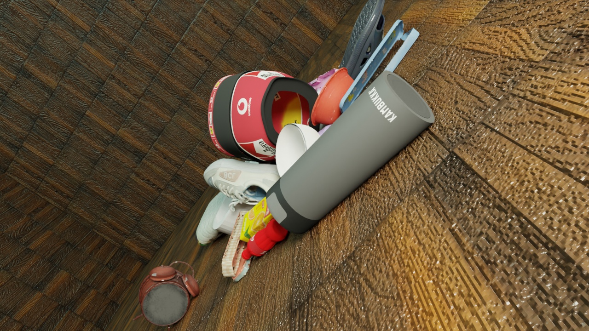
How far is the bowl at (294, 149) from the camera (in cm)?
75.5
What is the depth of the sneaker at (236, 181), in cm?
91.5
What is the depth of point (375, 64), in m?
0.78
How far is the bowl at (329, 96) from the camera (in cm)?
84.9
